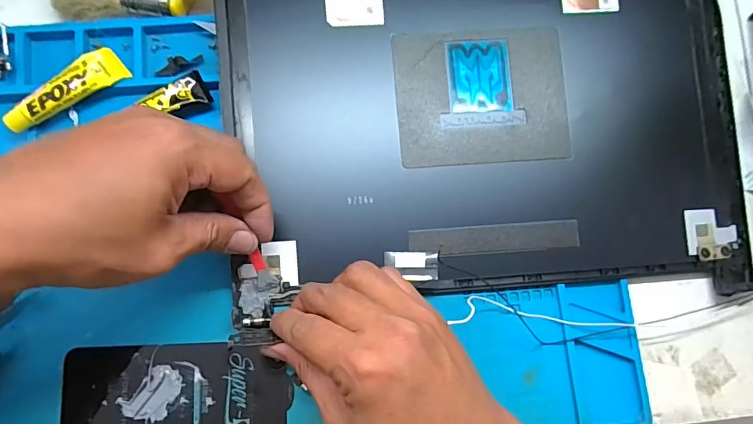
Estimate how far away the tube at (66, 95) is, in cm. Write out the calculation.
Edges: (2, 120), (120, 59)
Physical size: about 8.9 cm
Apparent size = sqrt((120 - 2)^2 + (120 - 59)^2) = 133 px
Focal length: about 440 px
Depth = focal length * physical size / apparent size = 440 * 8.9 / 133 = 29.4 cm
